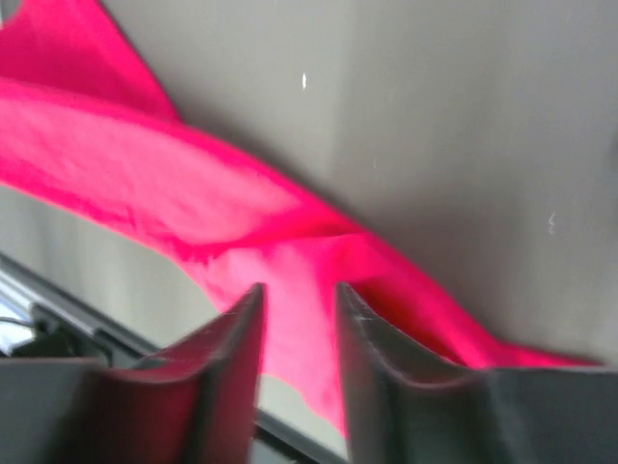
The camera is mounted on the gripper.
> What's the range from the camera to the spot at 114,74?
35.4 cm
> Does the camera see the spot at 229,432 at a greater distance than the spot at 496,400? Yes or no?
yes
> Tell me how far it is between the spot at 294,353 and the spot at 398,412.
25.6 cm
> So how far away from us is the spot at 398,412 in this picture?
5.6 cm
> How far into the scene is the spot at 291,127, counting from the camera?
28.1 cm
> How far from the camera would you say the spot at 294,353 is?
30.2 cm
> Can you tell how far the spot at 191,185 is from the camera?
30.4 cm
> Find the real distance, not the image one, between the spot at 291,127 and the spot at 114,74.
19.9 cm
